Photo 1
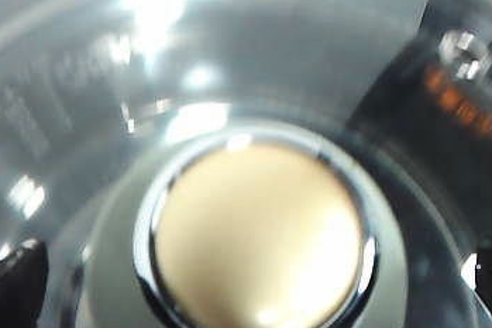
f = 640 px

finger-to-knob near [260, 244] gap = 16 mm.
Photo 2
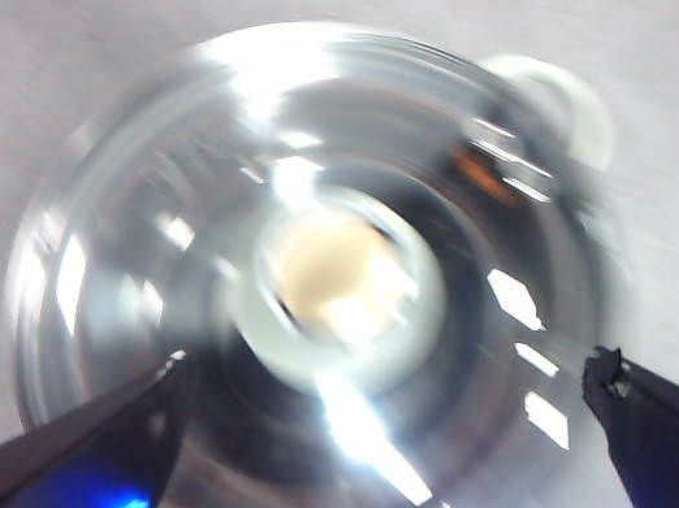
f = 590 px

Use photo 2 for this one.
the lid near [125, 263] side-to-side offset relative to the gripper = 118 mm to the left.
